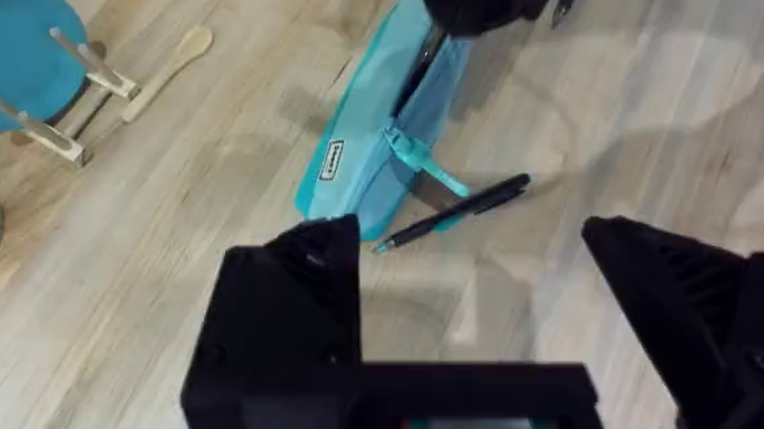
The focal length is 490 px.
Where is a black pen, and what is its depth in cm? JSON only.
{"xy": [487, 200], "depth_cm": 40.6}
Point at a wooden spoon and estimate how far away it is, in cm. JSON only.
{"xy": [196, 43], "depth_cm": 44.6}
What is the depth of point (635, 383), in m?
0.38
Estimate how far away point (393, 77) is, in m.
0.35
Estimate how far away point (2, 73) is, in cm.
36.4
